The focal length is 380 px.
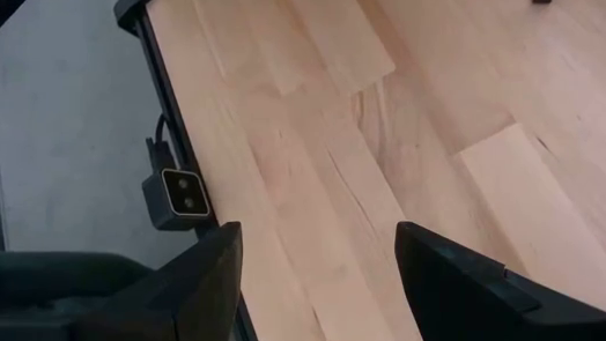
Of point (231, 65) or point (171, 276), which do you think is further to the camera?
point (231, 65)

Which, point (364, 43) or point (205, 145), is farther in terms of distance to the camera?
point (205, 145)

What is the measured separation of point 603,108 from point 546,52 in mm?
48

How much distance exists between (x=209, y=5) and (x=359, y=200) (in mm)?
252

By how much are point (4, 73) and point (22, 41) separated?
22.1cm

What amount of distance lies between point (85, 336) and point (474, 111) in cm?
27.3

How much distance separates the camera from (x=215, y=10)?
14.73 inches

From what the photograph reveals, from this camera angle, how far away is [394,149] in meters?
0.281

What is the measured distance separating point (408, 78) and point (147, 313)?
267mm

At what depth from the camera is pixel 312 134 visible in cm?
31.0

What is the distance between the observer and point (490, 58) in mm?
264

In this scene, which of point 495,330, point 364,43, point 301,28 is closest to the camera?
point 495,330

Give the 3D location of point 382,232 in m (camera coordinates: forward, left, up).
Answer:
(0.276, -0.057, -0.046)

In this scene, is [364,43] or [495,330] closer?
[495,330]

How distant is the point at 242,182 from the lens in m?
0.332

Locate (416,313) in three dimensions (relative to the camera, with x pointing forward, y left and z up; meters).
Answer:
(0.095, -0.029, -0.036)

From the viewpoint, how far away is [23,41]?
201.7 cm

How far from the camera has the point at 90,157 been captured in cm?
164.7

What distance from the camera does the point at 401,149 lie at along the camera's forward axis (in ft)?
0.915

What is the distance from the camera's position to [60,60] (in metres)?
1.843

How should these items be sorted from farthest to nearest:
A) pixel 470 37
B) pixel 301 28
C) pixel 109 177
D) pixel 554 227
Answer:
pixel 109 177 → pixel 301 28 → pixel 470 37 → pixel 554 227

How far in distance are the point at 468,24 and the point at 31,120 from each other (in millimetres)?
2218

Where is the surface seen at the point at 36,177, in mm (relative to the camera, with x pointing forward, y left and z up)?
(1788, 1315, -34)
